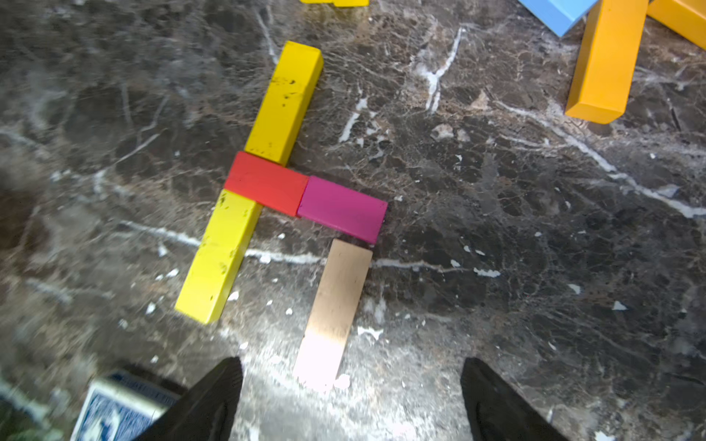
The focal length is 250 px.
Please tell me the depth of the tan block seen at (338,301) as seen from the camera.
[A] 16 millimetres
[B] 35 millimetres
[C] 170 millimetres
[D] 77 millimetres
[C] 170 millimetres
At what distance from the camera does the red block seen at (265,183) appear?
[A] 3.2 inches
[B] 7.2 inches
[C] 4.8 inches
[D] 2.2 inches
[B] 7.2 inches
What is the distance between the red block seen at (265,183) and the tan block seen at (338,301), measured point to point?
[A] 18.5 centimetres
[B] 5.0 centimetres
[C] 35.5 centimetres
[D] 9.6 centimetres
[D] 9.6 centimetres
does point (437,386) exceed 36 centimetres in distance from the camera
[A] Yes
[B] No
[B] No
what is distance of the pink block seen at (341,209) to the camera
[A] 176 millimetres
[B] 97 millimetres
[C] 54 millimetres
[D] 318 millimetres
[A] 176 millimetres
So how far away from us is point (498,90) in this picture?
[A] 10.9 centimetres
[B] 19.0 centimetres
[B] 19.0 centimetres
